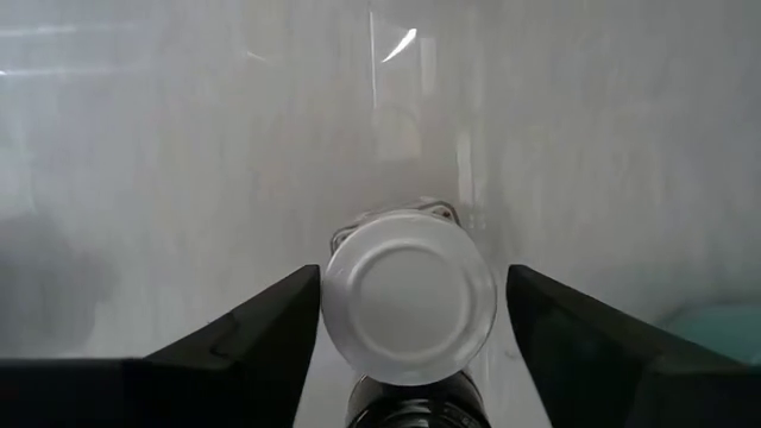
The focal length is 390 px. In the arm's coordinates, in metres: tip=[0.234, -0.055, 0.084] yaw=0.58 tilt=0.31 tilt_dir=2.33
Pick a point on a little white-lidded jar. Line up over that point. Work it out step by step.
Little white-lidded jar: at (409, 295)
Where the gripper would land: (418, 284)
Error right in the image ~ -0.003 m
Error up in the image ~ -0.001 m
Image right, in the arm's axes = (cos(yaw), sin(yaw)) = (cos(0.58), sin(0.58)) = (0.836, 0.548)
Image up, in the arm's axes = (-sin(yaw), cos(yaw)) = (-0.548, 0.836)
Move = error right * image right + error up * image up = -0.003 * (0.836, 0.548) + (-0.001) * (-0.548, 0.836) = (-0.002, -0.002) m
Target = tip + move = (0.234, -0.055) + (-0.002, -0.002) = (0.232, -0.057) m
Distance to move = sqrt((-0.002)**2 + (-0.002)**2) = 0.003 m
Lined up before the move (within 0.02 m)? 0.003 < 0.02, so yes
